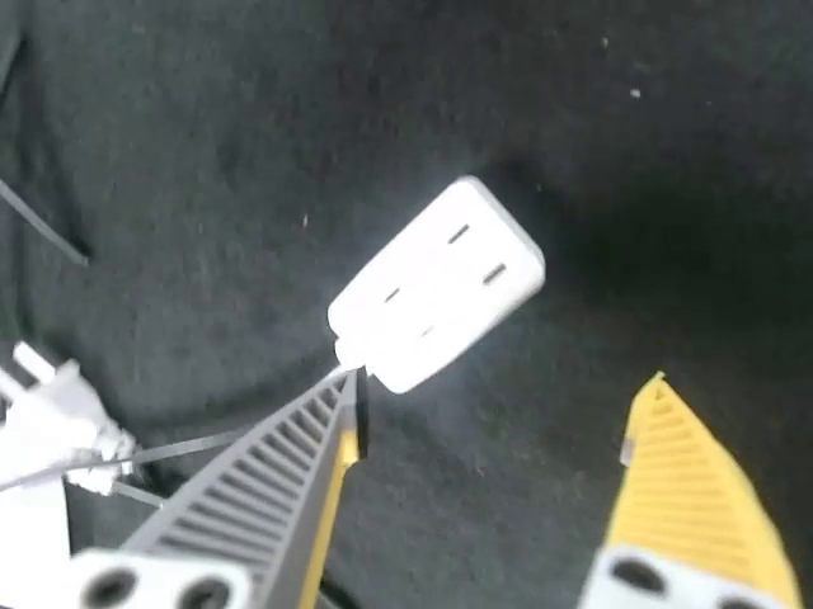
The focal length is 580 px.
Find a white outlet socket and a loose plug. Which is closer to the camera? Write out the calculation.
White outlet socket: pixel (438, 286), depth ≈ 14.2 cm
Loose plug: pixel (50, 404), depth ≈ 17.8 cm
Compare the depths: 14.2 < 17.8
Closer: white outlet socket
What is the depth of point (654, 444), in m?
0.10
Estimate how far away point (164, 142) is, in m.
0.17
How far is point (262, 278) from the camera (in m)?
0.17
